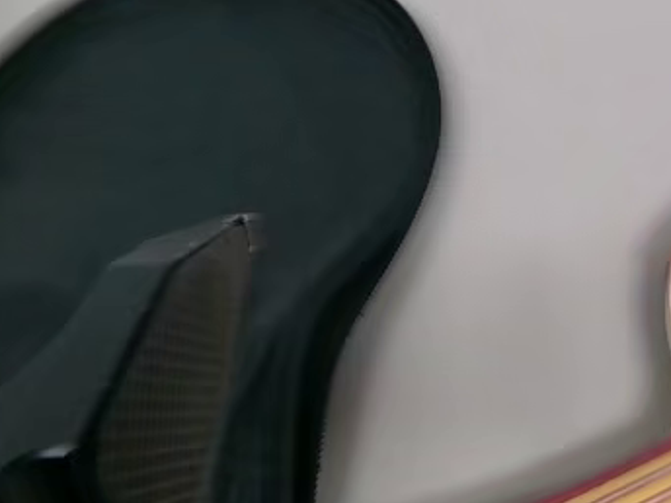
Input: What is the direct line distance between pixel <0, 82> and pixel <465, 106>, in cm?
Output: Best guess: 18.3 centimetres.
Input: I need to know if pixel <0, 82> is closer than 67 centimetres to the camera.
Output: Yes.
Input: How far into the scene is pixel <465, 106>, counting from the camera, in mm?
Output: It's roughly 283 millimetres from the lens.
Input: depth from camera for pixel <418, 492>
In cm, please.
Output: I'd say 21.2 centimetres.
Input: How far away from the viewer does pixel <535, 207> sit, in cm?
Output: Roughly 25.5 centimetres from the viewpoint.
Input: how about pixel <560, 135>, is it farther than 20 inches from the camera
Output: No.
